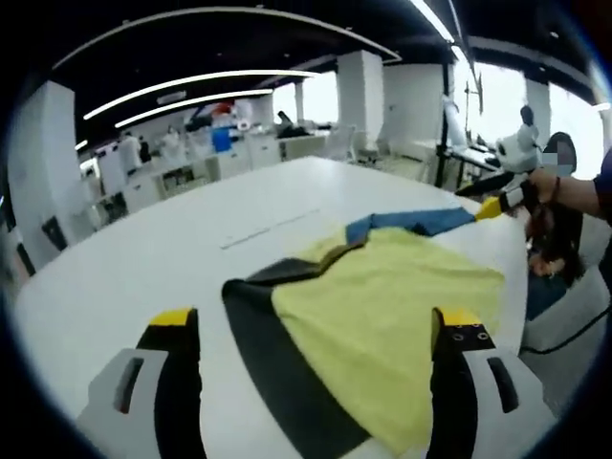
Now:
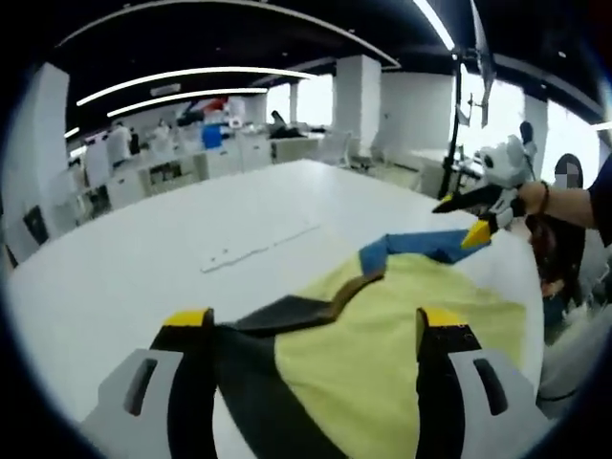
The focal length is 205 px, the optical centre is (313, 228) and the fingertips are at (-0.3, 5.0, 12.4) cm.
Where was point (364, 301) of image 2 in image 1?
[347, 262]
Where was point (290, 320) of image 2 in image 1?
[285, 274]
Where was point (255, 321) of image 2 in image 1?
[260, 276]
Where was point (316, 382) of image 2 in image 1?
[302, 316]
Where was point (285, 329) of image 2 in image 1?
[281, 280]
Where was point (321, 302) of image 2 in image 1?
[311, 263]
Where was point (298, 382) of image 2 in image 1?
[288, 314]
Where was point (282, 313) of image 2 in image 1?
[280, 269]
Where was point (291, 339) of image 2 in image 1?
[285, 287]
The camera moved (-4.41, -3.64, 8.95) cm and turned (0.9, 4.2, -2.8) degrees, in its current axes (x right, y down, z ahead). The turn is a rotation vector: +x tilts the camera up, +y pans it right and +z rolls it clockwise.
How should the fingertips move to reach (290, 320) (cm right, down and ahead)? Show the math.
Same point in image 1: (285, 274)
Lens distortion: too large to triangulate
Depth ≈ 23.3 cm
Right of the camera ≈ -2.9 cm
Down from the camera ≈ 11.4 cm
From the fingertips = (right, down, depth) - fingertips = (-2.9, 11.4, 23.3) - (-0.3, 5.0, 12.4) = (-2.6, 6.4, 10.9) cm
Between the fingers? no
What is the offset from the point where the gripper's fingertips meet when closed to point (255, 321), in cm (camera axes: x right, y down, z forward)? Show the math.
Same point in image 1: (260, 276)
Lens distortion: too large to triangulate
Depth ≈ 23.1 cm
Right of the camera ≈ -7.3 cm
Down from the camera ≈ 11.8 cm
From the fingertips = (right, down, depth) - fingertips = (-7.3, 11.8, 23.1) - (-0.3, 5.0, 12.4) = (-7.0, 6.8, 10.7) cm
Between the fingers? no
